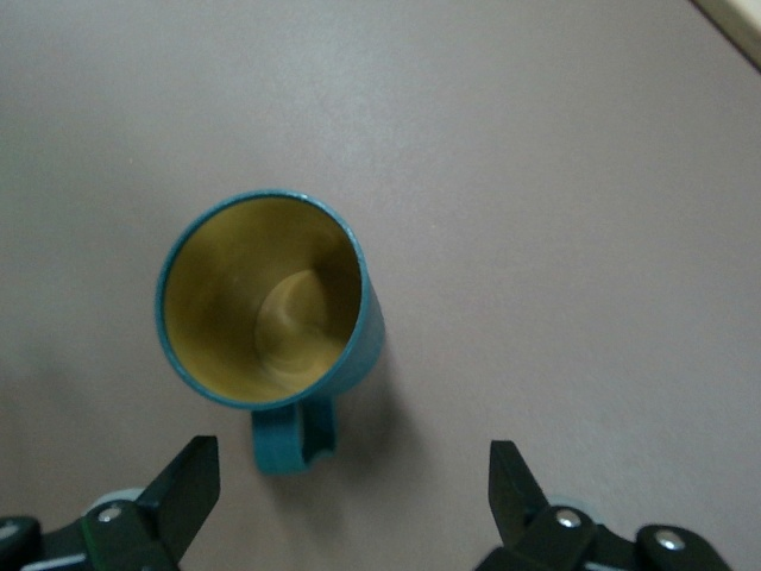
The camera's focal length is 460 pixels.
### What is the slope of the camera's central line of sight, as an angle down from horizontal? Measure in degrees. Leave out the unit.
75

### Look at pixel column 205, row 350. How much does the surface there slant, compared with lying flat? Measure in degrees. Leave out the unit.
89

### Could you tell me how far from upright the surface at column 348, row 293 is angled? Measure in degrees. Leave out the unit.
81

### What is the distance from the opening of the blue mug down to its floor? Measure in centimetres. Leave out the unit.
9.5

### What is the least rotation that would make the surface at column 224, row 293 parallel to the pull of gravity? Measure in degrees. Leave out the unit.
0

